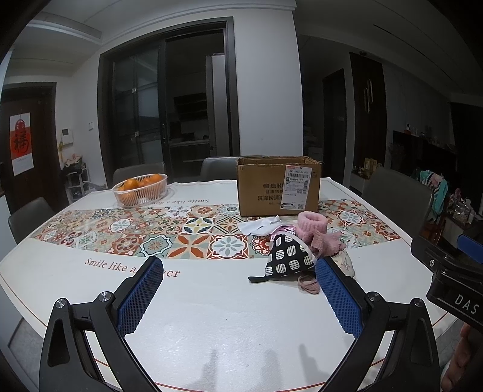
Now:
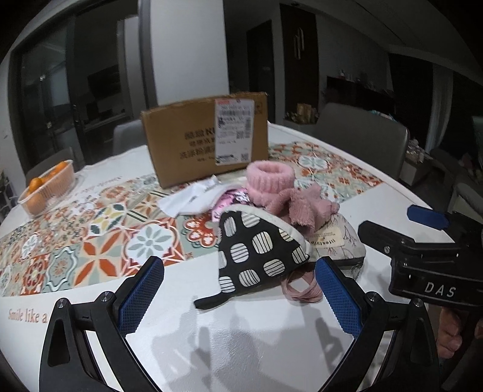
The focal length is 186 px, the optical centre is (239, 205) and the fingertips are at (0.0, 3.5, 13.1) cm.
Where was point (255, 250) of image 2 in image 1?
[287, 254]
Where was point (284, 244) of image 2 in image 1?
[301, 253]
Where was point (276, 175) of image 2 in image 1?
[314, 222]
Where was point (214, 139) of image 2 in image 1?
[282, 191]
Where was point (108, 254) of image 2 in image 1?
[199, 245]
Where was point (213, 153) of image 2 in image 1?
[280, 201]
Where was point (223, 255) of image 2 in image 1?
[271, 255]
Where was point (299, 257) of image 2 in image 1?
[307, 261]
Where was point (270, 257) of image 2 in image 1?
[293, 258]
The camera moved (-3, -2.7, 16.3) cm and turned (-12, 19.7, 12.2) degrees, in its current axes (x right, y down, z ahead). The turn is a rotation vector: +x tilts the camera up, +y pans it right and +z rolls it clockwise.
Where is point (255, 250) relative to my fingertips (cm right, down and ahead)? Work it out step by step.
In image 1: (287, 254)
Lens distortion: small
Without the rotation = (287, 254) rotated by (12, -19.7, -12.2) degrees = (226, 209)
Shift in y = 209 − 250 = -41 px
Pixels from centre = 209 − 205 = 4 px
Depth = (focal length × move down − pixels from centre × move ahead) ÷ shift = (186 × (-2.7) − 4 × 16.3) ÷ (-41) = (-502.2 − 65.2) ÷ (-41) = -567.4 ÷ (-41) = 13.8 cm
Right of the camera ≈ 1.3 cm
Down from the camera ≈ 3.5 cm
From the fingertips = (right, down, depth) − fingertips = (1.3, 3.5, 13.8) − (0.0, 3.5, 13.1) = (1.3, 0.0, 0.7) cm
Would the fingertips close on that exact spot? maybe
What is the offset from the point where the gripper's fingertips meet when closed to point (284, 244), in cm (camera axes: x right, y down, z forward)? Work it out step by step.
In image 1: (301, 253)
Lens distortion: too large to triangulate
Depth ≈ 13.7 cm
Right of the camera ≈ 3.4 cm
Down from the camera ≈ 3.0 cm
From the fingertips = (right, down, depth) − fingertips = (3.4, 3.0, 13.7) − (0.0, 3.5, 13.1) = (3.4, -0.5, 0.6) cm
Would the fingertips close on that exact spot? maybe
